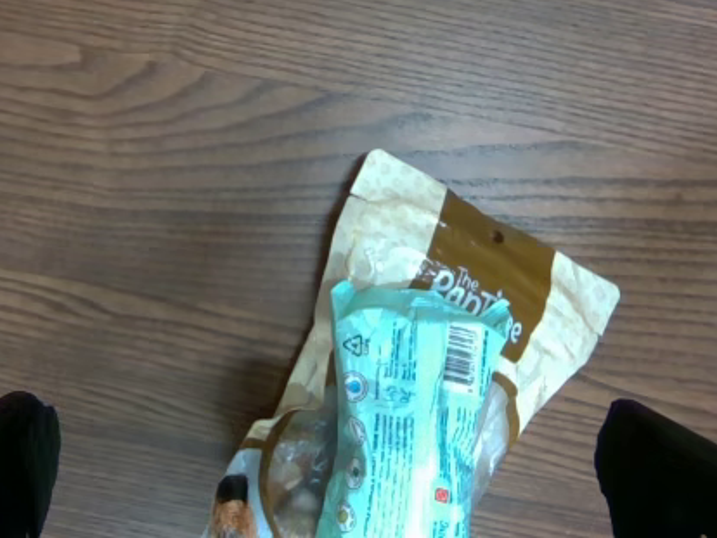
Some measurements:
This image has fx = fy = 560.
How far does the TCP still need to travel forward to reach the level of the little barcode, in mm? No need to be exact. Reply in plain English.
Along the gripper's pointing direction, the little barcode lies ahead of the fingertips by 127 millimetres.
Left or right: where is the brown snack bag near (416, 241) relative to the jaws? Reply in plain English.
In this image, the brown snack bag sits on the gripper's right.
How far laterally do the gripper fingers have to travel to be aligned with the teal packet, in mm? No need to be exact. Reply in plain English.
The side offset from the fingertips to the teal packet works out to 43 millimetres right.
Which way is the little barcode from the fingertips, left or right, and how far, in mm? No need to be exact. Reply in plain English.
The left/right gap between the gripper fingers and the little barcode measures 63 millimetres right.
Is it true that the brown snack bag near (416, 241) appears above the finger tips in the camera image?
Yes.
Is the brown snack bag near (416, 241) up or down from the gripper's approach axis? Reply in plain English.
In the tool frame, pointing straight at the brown snack bag near (416, 241) requires the gripper to move down.
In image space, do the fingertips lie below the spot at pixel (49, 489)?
No.
